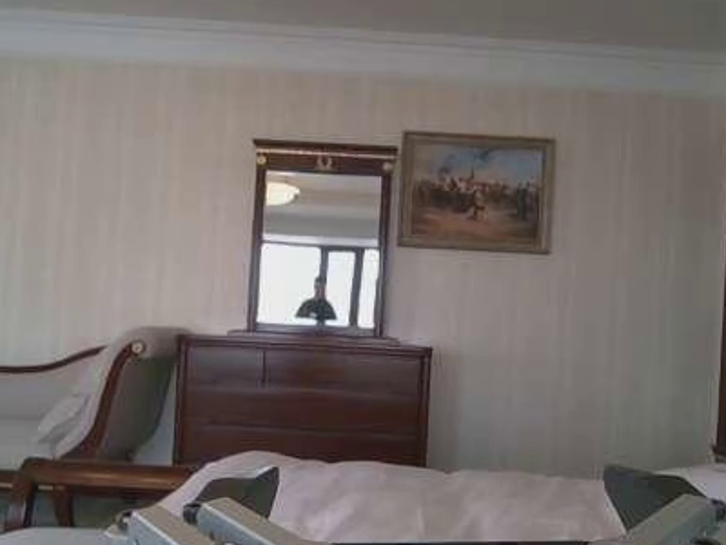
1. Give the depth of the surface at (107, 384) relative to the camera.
299 centimeters
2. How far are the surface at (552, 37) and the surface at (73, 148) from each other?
253 centimeters
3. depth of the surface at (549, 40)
374 centimeters
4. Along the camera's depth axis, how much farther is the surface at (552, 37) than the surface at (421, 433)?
49 centimeters
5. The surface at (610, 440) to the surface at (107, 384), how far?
246 centimeters
